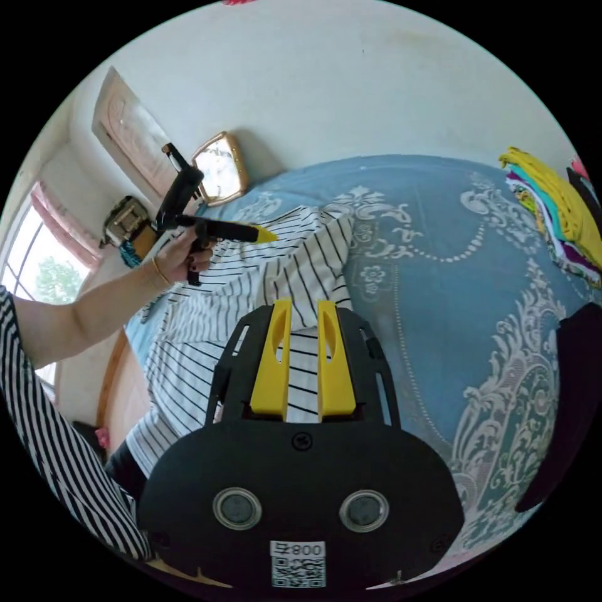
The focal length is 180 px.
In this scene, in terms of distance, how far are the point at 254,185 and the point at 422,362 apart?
3.344ft

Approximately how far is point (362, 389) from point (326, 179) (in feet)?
2.16

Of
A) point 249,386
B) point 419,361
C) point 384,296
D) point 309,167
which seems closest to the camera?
point 249,386

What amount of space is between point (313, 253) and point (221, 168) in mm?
893

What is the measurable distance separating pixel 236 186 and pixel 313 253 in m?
0.79

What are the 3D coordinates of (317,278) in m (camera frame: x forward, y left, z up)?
(0.309, -0.030, 0.051)

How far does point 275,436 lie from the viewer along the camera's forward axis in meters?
0.05

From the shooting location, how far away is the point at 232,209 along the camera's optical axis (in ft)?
2.39

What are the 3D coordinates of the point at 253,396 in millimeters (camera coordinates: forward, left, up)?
(63, 19, -35)

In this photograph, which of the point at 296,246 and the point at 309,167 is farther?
the point at 309,167

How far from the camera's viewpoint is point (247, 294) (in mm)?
362

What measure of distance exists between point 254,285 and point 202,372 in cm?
20.9

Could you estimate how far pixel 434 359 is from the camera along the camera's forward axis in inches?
7.01

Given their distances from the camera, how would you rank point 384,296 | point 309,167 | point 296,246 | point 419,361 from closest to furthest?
point 419,361
point 384,296
point 296,246
point 309,167

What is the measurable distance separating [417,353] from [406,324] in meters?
0.04

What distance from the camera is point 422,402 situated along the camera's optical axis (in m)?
0.16

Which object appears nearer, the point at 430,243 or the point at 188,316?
the point at 430,243

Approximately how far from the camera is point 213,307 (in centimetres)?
38.6

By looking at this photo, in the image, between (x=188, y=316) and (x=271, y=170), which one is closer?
(x=188, y=316)

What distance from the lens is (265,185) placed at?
716mm

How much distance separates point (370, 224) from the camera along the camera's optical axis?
336mm

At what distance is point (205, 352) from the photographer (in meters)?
0.32

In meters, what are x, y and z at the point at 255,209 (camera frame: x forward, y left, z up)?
(0.614, 0.176, 0.381)
